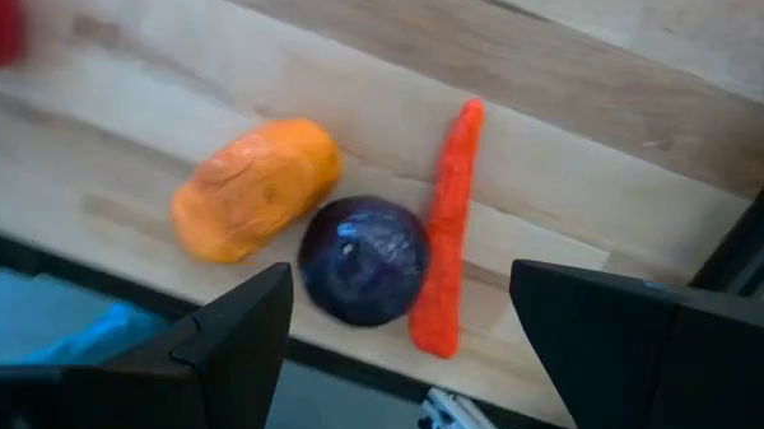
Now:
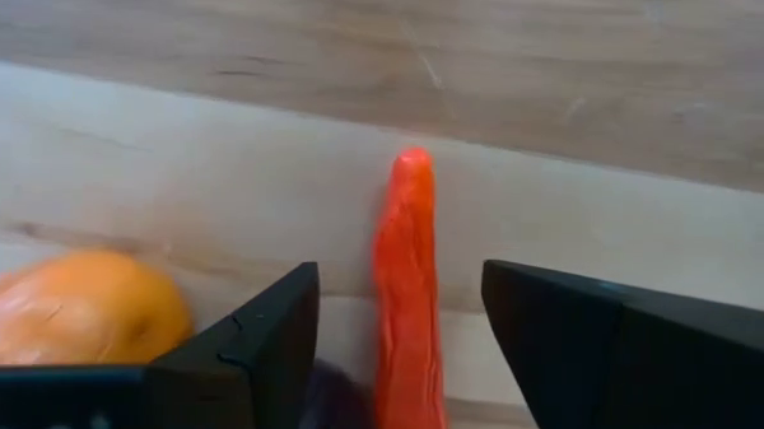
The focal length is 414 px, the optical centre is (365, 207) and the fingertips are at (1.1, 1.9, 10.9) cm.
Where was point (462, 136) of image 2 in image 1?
[503, 102]
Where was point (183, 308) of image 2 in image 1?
[336, 169]
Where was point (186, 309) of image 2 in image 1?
[336, 170]
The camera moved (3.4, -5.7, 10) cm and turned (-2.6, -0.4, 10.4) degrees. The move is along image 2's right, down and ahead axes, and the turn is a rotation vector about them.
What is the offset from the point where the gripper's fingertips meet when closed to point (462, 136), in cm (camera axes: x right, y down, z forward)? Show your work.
Same point in image 1: (503, 102)
Lens distortion: small
Corrected for the turn = (503, 102) rotated by (2.6, 0.4, -10.4) degrees = (485, 58)
Shift in y = 58 - 136 = -78 px
Pixels from centre = 58 - 207 = -149 px
Depth = (focal length · move down - pixels from centre · move ahead) / shift = (414 · (-5.7) - (-149) · 10) / (-78) = (-2359.8 - (-1490)) / (-78) = -869.8 / (-78) = 11.2 cm
Right of the camera = (x - centre x) · depth / focal length = (462 - 365) · 11.2 / 414 = 2.6 cm
Down from the camera = (y - centre y) · depth / focal length = (136 - 207) · 11.2 / 414 = -1.9 cm
From the fingertips = (right, down, depth) - fingertips = (2.6, -1.9, 11.2) - (1.1, 1.9, 10.9) = (1.5, -3.8, 0.3) cm
Between the fingers? no
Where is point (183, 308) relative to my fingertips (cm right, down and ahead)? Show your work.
Same point in image 1: (336, 169)
Lens distortion: small
Corrected for the turn = (336, 169) rotated by (2.6, 0.4, -10.4) degrees = (331, 156)
Shift in y = 156 - 308 = -152 px
Pixels from centre = 156 - 207 = -51 px
Depth = (focal length · move down - pixels from centre · move ahead) / shift = (414 · (-5.7) - (-51) · 10) / (-152) = (-2359.8 - (-510)) / (-152) = -1849.8 / (-152) = 12.2 cm
Right of the camera = (x - centre x) · depth / focal length = (183 - 365) · 12.2 / 414 = -5.4 cm
Down from the camera = (y - centre y) · depth / focal length = (308 - 207) · 12.2 / 414 = 3.0 cm
From the fingertips = (right, down, depth) - fingertips = (-5.4, 3.0, 12.2) - (1.1, 1.9, 10.9) = (-6.5, 1.1, 1.3) cm
Between the fingers? no
